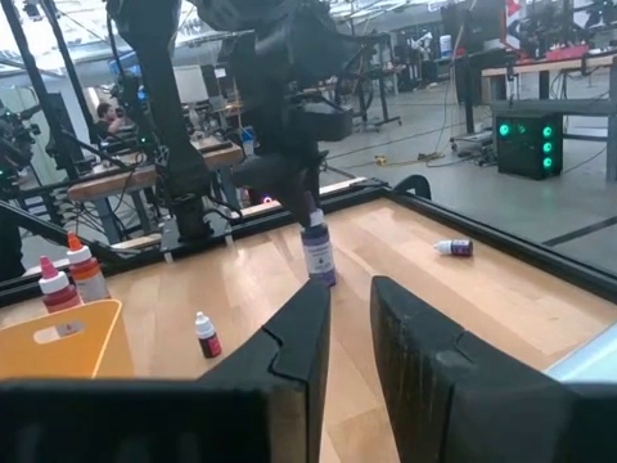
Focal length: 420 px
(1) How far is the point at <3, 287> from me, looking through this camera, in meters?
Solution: approximately 0.705 m
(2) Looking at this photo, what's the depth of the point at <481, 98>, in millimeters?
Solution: approximately 3917 mm
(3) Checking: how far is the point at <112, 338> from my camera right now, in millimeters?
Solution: approximately 355 mm
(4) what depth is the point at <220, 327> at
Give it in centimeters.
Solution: approximately 48.8 cm
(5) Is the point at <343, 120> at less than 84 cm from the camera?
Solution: yes
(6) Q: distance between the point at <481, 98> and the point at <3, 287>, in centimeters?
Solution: approximately 410.3 cm
